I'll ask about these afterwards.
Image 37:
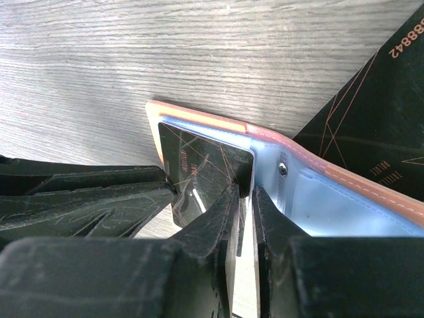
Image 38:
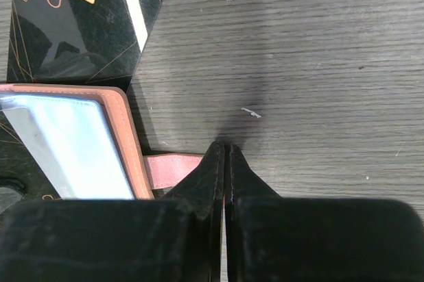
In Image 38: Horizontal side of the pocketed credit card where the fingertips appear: right
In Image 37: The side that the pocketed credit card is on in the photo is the right.
